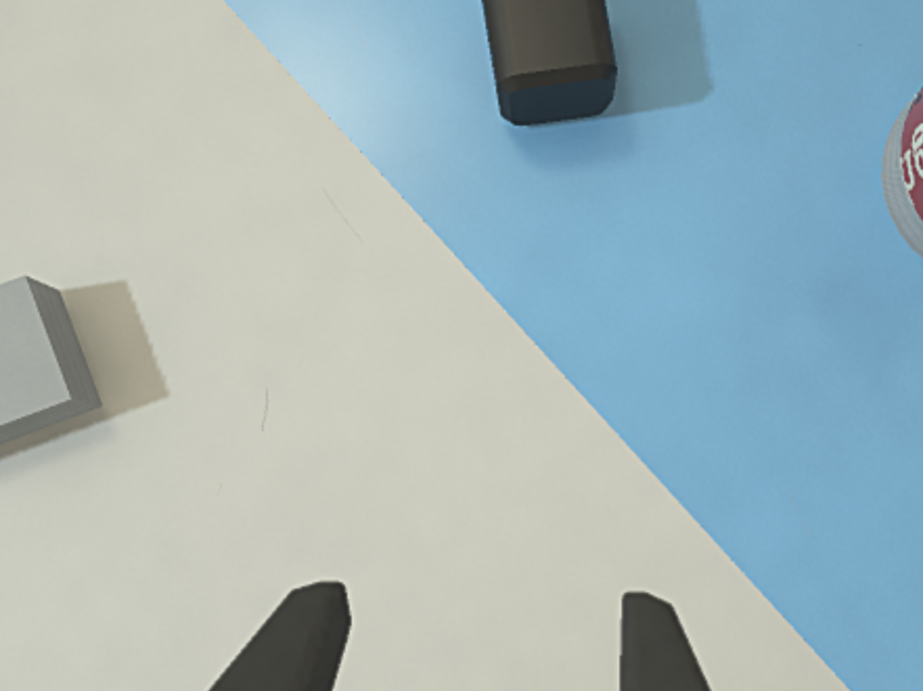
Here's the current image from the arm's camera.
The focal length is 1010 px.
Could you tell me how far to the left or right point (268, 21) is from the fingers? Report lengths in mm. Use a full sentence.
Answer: Taken left-right from the claw, point (268, 21) is located 83 millimeters to the left.
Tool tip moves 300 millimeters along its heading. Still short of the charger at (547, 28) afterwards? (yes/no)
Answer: No
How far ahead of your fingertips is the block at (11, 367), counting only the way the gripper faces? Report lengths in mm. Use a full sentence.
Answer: The remaining forward travel before the fingers are even with the block at (11, 367) is 138 millimeters.
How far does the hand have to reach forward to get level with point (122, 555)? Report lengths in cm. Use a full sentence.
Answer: Measured along the approach axis, the fingertips are short of point (122, 555) by 12.3 centimeters.
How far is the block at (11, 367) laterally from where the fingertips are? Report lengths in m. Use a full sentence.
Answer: The left/right displacement of the block at (11, 367) relative to the tool tip is 0.133 meters to the left.
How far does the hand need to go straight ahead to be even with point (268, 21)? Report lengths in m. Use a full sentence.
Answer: Depth-wise, along the approach, point (268, 21) lies in front of the fingers by 0.215 meters.
